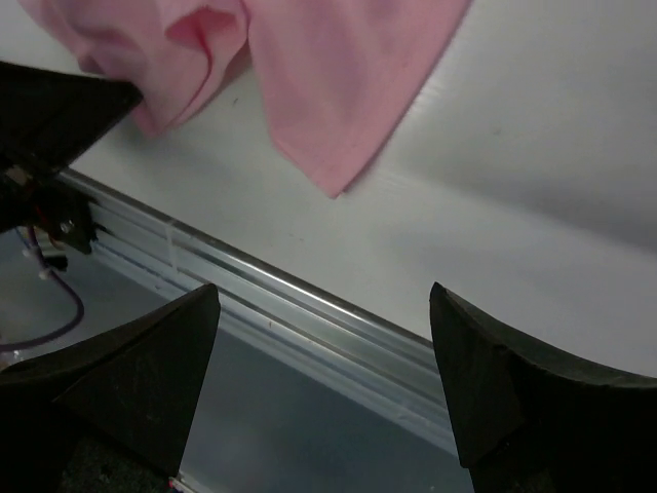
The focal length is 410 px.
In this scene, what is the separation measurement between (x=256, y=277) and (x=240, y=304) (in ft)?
0.132

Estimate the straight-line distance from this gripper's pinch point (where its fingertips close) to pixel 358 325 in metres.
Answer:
0.134

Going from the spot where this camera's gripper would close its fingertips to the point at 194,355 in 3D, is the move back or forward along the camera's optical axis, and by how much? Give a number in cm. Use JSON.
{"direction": "back", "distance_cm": 2.6}

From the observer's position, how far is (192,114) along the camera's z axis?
251 mm

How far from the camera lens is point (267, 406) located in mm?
402

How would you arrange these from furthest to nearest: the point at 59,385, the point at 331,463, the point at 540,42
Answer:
the point at 331,463
the point at 540,42
the point at 59,385

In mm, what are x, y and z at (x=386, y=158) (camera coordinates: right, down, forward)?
(25, -44, 205)

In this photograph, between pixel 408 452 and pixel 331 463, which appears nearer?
pixel 408 452

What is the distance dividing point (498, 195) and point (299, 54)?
118mm

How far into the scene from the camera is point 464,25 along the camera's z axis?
0.525ft

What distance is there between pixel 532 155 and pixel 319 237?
5.11 inches

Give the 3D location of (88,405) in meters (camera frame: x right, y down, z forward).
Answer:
(-0.045, 0.029, 0.072)

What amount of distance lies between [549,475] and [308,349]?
0.259m

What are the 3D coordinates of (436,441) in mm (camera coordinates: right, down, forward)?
(74, 146, 297)

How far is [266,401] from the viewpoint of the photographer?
0.397 meters

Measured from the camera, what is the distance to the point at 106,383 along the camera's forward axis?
77 millimetres

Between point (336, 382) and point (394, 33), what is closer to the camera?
point (394, 33)

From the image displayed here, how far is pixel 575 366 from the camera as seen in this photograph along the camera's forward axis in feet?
0.249

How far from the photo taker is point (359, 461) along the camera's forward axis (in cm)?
37.2

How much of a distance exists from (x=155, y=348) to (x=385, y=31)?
155 mm

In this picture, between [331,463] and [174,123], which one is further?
[331,463]

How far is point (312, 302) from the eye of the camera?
11.29 inches

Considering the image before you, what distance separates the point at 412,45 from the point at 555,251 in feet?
0.376

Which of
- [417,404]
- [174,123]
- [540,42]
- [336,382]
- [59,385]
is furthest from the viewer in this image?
[336,382]

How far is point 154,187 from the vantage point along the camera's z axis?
0.307 metres

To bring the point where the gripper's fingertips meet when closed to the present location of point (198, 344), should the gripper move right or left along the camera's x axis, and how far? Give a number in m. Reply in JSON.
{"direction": "left", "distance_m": 0.038}

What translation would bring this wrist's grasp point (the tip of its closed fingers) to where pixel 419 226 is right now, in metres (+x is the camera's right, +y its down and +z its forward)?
(0.050, -0.028, 0.068)
